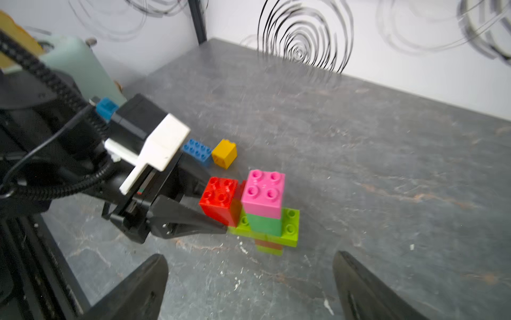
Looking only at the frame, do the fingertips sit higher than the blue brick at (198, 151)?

No.

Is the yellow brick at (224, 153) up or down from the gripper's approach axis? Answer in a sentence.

To aim directly at the yellow brick at (224, 153), the end effector must shift, in its own frame, down.

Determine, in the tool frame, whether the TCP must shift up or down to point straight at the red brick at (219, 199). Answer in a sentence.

For pointing at the red brick at (219, 199), the required vertical shift in the gripper's frame is down.

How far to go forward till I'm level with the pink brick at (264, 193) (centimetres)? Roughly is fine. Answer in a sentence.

That'd be 6 cm.

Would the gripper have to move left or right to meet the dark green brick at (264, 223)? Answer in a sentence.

For the dark green brick at (264, 223), it's right.

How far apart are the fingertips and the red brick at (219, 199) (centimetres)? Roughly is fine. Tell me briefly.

Something like 8 cm.

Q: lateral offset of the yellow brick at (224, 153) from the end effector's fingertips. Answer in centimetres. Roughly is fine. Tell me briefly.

Roughly 5 cm left.

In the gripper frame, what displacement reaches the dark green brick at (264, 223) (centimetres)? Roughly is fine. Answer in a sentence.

It's 1 cm right, 4 cm down and 6 cm forward.

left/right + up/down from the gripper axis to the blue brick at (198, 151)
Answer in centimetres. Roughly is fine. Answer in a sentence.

To line the gripper up with the blue brick at (198, 151) in its own frame, it should move 11 cm left and 6 cm down.

